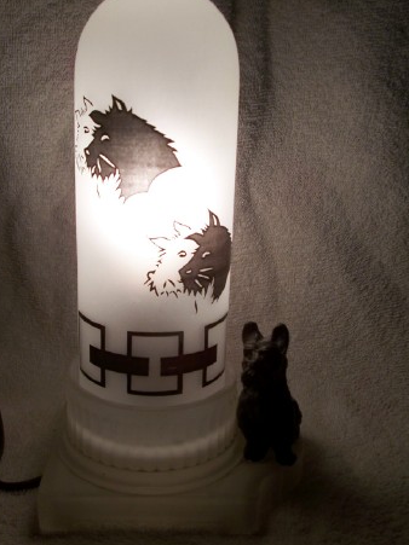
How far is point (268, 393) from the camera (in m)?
0.353
